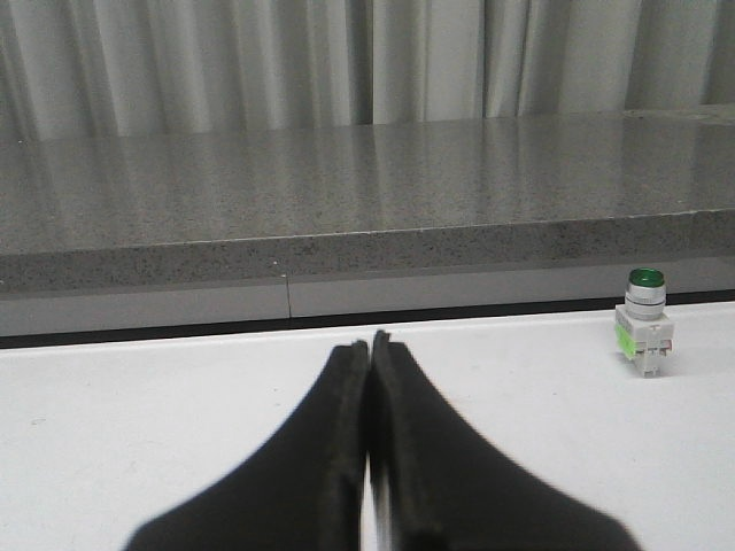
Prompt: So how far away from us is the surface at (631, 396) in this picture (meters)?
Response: 0.424 meters

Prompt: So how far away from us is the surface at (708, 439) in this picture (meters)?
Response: 0.377 meters

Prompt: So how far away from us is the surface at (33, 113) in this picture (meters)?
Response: 1.058 meters

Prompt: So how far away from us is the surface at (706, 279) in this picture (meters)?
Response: 0.543 meters

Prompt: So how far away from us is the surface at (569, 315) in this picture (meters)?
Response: 0.547 meters

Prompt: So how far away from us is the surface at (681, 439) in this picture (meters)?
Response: 0.379 meters

